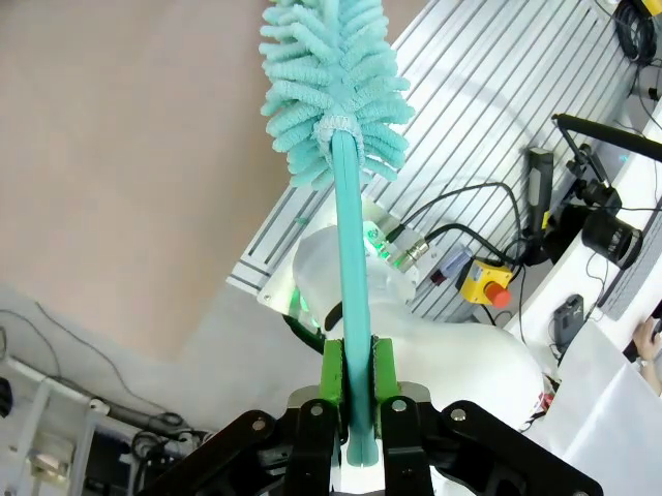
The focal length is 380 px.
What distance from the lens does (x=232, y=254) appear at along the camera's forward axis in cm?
42.1

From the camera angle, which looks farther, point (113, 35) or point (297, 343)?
point (297, 343)

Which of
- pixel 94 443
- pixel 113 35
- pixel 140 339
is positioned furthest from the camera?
pixel 94 443

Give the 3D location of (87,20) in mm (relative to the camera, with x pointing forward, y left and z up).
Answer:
(263, 247, 234)

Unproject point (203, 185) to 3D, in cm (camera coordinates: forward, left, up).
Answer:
(37.7, 13.9, 7.2)

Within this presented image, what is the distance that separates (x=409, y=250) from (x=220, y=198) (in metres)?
0.31

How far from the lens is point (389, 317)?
0.39 m

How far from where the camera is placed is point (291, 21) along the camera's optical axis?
16.7cm

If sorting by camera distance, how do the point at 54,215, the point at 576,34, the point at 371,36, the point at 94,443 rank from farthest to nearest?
1. the point at 94,443
2. the point at 576,34
3. the point at 54,215
4. the point at 371,36

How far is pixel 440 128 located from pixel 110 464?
6.429 ft

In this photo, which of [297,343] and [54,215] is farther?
[297,343]

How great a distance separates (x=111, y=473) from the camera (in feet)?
4.69

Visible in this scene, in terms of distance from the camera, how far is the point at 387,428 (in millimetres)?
93

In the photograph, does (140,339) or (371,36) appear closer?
(371,36)

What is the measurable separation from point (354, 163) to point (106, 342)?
1630 millimetres

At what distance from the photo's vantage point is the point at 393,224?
0.59 m

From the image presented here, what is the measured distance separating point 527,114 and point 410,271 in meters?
0.35

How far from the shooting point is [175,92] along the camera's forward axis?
32.6 centimetres

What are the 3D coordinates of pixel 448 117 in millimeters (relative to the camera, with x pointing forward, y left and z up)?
(549, -179, 216)

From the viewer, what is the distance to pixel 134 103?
1.048ft

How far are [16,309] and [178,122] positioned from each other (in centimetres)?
155.9

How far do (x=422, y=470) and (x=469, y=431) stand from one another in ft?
0.07

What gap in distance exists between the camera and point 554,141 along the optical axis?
0.61 m
